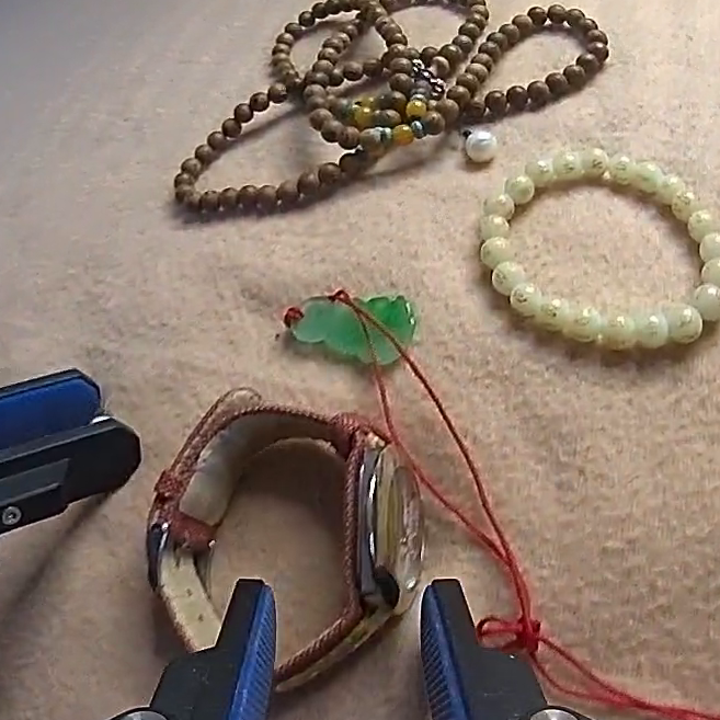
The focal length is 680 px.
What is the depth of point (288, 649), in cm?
13.8
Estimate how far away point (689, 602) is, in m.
0.11
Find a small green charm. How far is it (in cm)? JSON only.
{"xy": [328, 323], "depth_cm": 16.2}
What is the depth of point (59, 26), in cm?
31.4
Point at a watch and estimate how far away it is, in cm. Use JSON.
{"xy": [194, 491], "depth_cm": 14.4}
